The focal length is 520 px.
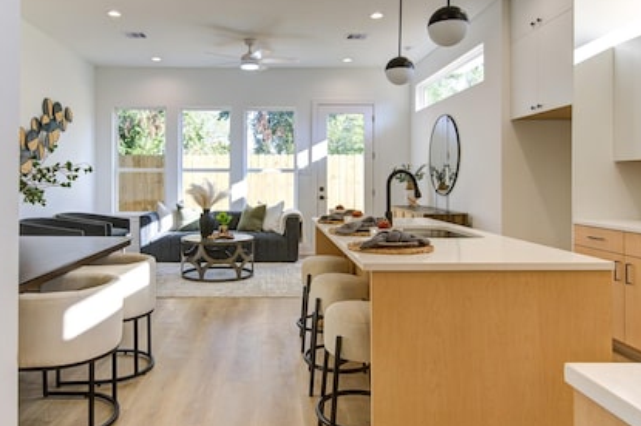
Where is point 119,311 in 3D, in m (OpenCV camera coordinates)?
(-0.89, 0.43, 2.25)

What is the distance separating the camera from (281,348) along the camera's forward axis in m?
3.58

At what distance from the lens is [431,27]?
2873 millimetres

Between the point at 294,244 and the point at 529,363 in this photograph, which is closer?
the point at 529,363

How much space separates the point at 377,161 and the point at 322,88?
4.65ft

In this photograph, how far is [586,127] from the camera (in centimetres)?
401

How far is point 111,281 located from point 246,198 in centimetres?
588

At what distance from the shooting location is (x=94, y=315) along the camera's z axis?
206 centimetres

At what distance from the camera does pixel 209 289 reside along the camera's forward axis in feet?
17.7

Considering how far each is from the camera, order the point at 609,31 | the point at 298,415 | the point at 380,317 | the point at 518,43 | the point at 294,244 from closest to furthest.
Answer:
1. the point at 380,317
2. the point at 298,415
3. the point at 609,31
4. the point at 518,43
5. the point at 294,244

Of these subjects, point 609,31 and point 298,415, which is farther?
point 609,31

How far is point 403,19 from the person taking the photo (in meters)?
5.64

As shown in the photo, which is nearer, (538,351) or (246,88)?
(538,351)

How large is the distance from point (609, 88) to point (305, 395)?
3114 millimetres

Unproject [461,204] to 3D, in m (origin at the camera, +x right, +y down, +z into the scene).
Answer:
(1.60, -0.11, 6.19)

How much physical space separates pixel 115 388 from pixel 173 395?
0.33 m

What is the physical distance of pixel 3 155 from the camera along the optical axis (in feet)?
3.30

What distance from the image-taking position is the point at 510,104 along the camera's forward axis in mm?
5041

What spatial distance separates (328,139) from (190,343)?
16.6 feet

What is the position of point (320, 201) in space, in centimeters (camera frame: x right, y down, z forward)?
(-2, -19, 815)

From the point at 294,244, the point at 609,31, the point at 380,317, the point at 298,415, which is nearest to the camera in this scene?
the point at 380,317

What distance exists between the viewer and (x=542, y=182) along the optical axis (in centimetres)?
507

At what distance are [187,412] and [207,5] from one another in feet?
13.0
